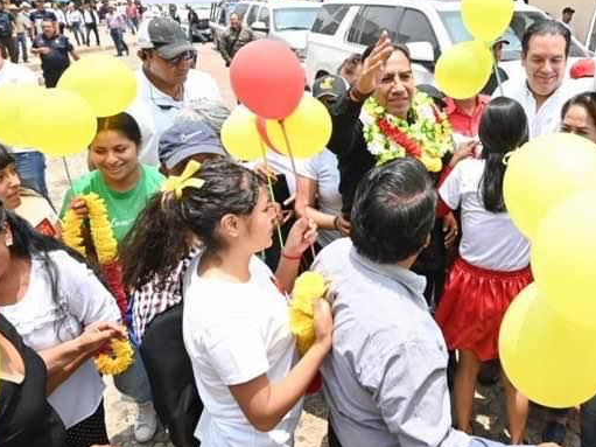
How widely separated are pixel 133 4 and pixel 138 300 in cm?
2908

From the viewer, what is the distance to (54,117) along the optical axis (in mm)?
2341

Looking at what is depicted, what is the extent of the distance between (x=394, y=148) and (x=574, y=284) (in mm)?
1657

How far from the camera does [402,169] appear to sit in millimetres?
1461

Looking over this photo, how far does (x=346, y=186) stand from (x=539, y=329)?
1.60 metres

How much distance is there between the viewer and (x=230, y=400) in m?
1.58

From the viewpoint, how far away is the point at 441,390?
4.44 ft

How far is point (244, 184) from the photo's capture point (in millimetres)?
1588

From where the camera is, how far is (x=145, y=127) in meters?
3.03

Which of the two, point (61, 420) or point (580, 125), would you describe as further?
point (580, 125)

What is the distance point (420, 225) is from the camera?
1404 millimetres

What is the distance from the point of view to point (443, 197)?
2.41m

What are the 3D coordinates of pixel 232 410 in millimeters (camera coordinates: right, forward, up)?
(-177, 1590, -538)

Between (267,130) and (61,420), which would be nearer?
(61,420)

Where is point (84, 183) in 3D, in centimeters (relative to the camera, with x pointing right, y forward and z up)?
(-96, 261, 19)

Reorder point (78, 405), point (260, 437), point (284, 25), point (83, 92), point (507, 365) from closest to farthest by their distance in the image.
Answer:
point (507, 365) → point (260, 437) → point (78, 405) → point (83, 92) → point (284, 25)

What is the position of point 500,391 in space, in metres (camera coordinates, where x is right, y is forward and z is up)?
(1.17, 2.92, -0.97)

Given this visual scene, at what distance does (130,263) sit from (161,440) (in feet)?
4.27

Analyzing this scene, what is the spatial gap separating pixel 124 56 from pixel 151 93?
1592 cm

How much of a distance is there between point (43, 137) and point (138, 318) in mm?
913

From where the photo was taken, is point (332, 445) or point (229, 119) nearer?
point (332, 445)

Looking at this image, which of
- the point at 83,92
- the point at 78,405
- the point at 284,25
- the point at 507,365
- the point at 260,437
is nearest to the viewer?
the point at 507,365

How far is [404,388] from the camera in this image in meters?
1.31
